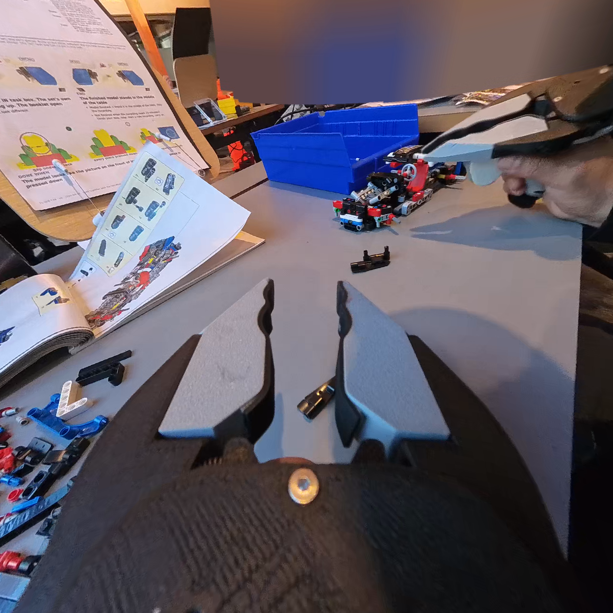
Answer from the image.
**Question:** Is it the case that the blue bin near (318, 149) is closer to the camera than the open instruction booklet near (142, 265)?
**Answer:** no

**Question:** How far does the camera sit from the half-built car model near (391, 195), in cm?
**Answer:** Close to 38.8 centimeters.

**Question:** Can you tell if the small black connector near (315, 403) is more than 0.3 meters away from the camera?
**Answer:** no

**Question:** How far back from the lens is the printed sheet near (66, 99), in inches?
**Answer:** It's roughly 15.2 inches from the lens.

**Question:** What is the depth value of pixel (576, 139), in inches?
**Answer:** About 8.9 inches.

